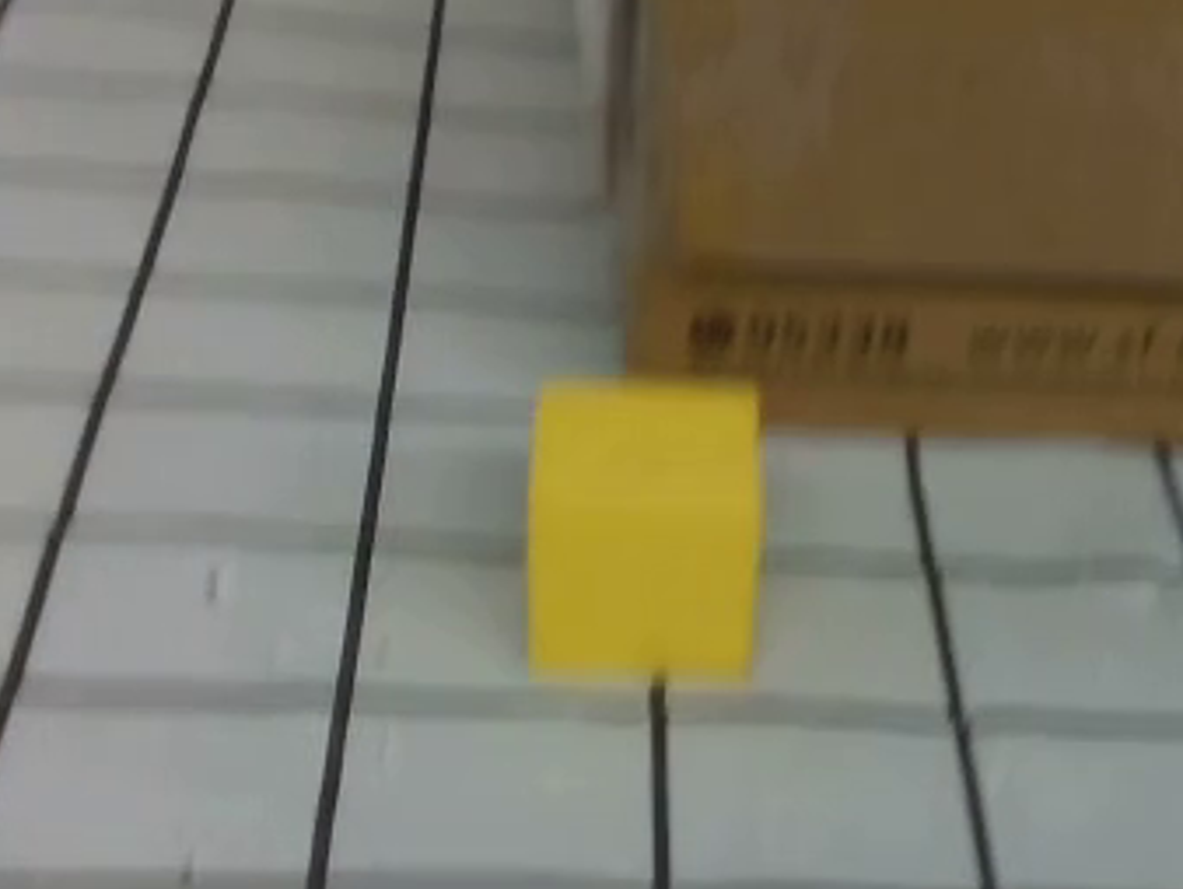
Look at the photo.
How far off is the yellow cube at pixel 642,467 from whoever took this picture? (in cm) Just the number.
34.6
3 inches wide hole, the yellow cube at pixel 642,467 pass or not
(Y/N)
Y
